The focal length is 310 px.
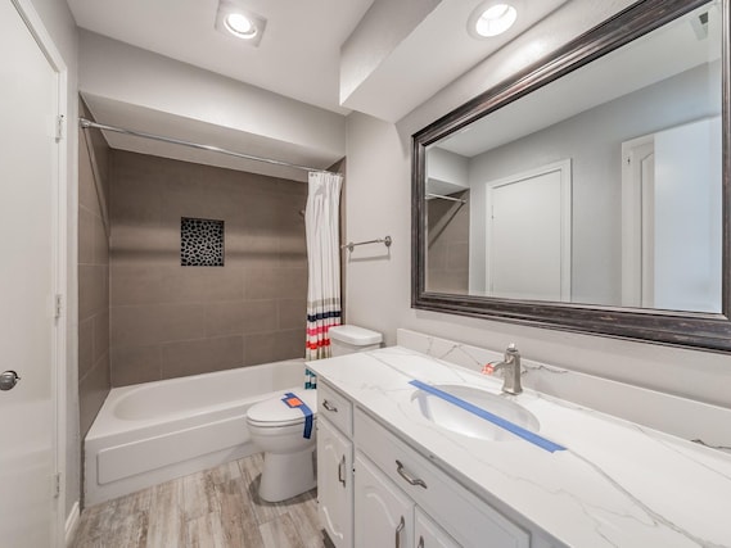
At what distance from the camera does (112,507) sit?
165 cm

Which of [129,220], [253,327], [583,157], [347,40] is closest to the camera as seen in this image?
[583,157]

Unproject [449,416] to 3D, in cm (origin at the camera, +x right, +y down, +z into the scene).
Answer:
(31, 52, 111)

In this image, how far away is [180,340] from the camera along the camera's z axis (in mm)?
2495

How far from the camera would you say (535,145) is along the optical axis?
1122mm

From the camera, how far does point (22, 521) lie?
1.03 meters

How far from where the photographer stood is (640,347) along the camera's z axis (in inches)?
32.8

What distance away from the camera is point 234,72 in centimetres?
187

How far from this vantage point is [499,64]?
120 centimetres

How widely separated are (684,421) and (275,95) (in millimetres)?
2487

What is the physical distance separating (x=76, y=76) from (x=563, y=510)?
2.47 metres

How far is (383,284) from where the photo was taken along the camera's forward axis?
6.32ft

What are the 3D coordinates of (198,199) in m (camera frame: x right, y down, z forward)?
(-1.36, -0.61, 2.55)

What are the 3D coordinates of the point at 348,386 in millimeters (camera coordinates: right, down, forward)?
(-59, 416, 1128)

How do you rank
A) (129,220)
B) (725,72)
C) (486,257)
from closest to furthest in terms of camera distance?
(725,72) → (486,257) → (129,220)

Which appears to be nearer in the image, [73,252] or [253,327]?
[73,252]

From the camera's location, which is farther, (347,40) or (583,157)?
(347,40)

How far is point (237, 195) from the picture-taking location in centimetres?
269

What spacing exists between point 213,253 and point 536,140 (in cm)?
245

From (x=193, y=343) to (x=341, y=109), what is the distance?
2176 mm

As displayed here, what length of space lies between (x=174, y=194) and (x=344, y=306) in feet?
5.30

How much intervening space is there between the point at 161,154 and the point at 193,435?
6.59 feet

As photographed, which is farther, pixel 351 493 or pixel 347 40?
pixel 347 40
